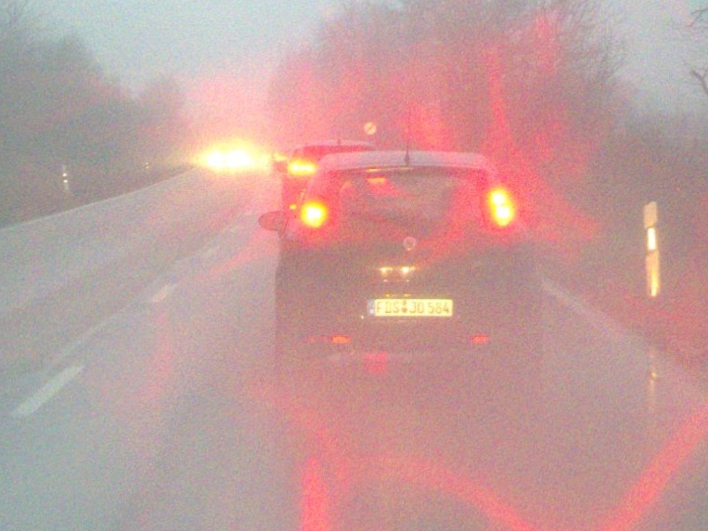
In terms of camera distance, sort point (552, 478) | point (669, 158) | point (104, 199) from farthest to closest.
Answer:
point (104, 199) → point (669, 158) → point (552, 478)

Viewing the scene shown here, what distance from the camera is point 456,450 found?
1867 centimetres

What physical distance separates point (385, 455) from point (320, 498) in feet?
1.54

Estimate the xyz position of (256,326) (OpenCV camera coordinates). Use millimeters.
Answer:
(-571, 352, 18635)

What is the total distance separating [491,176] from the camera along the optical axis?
18677 millimetres

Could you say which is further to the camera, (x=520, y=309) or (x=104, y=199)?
(x=104, y=199)

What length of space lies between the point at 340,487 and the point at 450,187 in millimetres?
1881

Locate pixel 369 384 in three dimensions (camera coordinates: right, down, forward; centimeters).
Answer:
(9, 69, 1870)

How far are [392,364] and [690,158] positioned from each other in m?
10.8

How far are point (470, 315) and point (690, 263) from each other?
34.7 ft

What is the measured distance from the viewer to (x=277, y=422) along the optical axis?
60.8 ft

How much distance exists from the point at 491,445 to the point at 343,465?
87 centimetres

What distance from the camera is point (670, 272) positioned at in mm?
28980

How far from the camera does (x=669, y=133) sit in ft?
95.0

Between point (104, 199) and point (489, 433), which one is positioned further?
point (104, 199)

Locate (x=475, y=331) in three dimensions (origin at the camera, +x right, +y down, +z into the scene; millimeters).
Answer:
(713, 386, 18670)

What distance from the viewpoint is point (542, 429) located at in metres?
18.6

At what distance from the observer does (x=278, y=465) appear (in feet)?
61.2

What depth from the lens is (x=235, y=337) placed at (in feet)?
60.9

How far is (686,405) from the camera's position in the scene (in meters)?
29.0

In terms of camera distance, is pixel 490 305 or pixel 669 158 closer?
pixel 490 305

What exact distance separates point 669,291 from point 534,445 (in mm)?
10503

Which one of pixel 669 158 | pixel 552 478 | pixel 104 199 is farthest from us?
pixel 104 199
